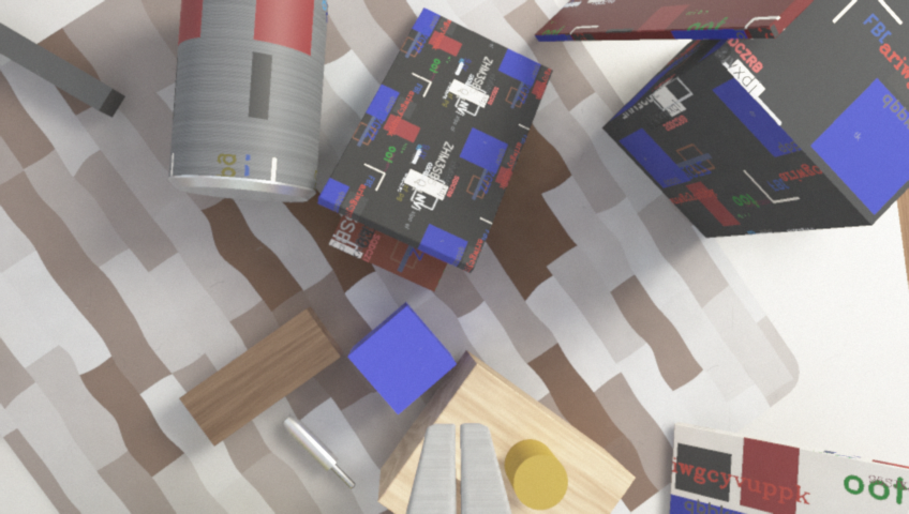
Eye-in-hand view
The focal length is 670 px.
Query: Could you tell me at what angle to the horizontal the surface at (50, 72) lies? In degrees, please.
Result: approximately 0 deg
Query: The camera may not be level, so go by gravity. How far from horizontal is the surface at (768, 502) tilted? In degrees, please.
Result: approximately 42 deg
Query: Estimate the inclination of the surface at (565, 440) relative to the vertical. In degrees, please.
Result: approximately 90 deg
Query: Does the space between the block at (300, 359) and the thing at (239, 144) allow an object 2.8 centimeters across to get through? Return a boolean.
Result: true
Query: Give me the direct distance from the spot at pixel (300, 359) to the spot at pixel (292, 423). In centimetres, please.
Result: approximately 4.0 centimeters
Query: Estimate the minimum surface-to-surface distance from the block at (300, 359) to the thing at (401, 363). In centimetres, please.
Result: approximately 0.6 centimeters
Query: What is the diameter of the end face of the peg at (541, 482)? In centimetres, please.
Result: approximately 2.6 centimeters
